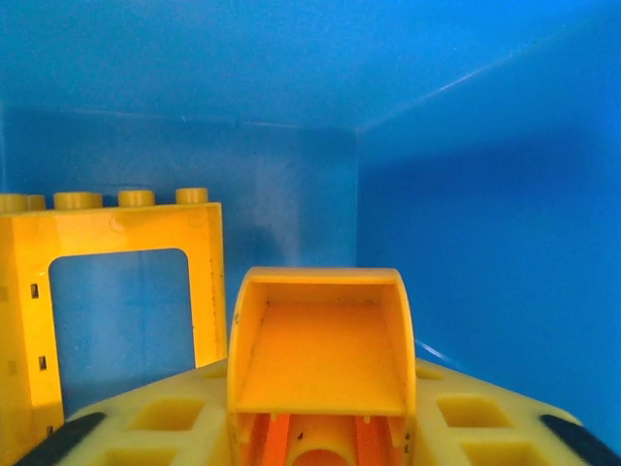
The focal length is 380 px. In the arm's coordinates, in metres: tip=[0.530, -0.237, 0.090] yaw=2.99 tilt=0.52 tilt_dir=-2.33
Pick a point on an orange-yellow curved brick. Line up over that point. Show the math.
Orange-yellow curved brick: pixel (320, 360)
Spot straight below the gripper: (320, 376)
Offset right in the image: about -0.006 m
Offset up in the image: about 0.011 m
Image right, in the arm's axes = (cos(yaw), sin(yaw)) = (cos(2.99), sin(2.99)) = (-0.989, 0.151)
Image up, in the arm's axes = (-sin(yaw), cos(yaw)) = (-0.151, -0.989)
Move = offset right * image right + offset up * image up = -0.006 * (-0.989, 0.151) + 0.011 * (-0.151, -0.989) = (0.004, -0.012) m
Target = tip + move = (0.530, -0.237) + (0.004, -0.012) = (0.534, -0.249) m
Length of the move = sqrt(0.004^2 + (-0.012)^2) = 0.013 m
Lined up before the move (within 0.02 m)? 0.013 < 0.02, so yes
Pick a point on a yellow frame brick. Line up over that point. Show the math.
Yellow frame brick: pixel (127, 244)
Spot straight below the gripper: (320, 376)
Offset right in the image: about -0.051 m
Offset up in the image: about 0.031 m
Image right, in the arm's axes = (cos(yaw), sin(yaw)) = (cos(2.99), sin(2.99)) = (-0.989, 0.151)
Image up, in the arm's axes = (-sin(yaw), cos(yaw)) = (-0.151, -0.989)
Move = offset right * image right + offset up * image up = -0.051 * (-0.989, 0.151) + 0.031 * (-0.151, -0.989) = (0.046, -0.038) m
Target = tip + move = (0.530, -0.237) + (0.046, -0.038) = (0.576, -0.275) m
Length of the move = sqrt(0.046^2 + (-0.038)^2) = 0.060 m
Lined up before the move (within 0.02 m)? 0.060 >= 0.02, so no
